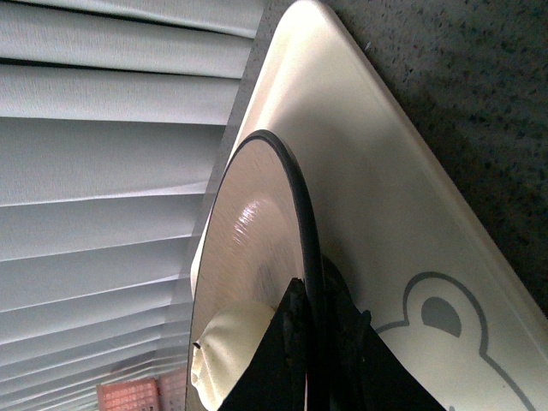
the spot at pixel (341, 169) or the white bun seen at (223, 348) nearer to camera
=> the white bun seen at (223, 348)
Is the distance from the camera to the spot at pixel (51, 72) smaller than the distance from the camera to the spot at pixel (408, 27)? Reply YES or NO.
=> NO
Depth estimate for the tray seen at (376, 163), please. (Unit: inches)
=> roughly 5.5 in
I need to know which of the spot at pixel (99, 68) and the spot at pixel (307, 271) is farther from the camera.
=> the spot at pixel (99, 68)
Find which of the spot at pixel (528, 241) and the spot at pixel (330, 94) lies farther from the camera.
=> the spot at pixel (330, 94)
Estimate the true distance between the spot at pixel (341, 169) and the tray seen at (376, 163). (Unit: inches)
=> roughly 1.1 in
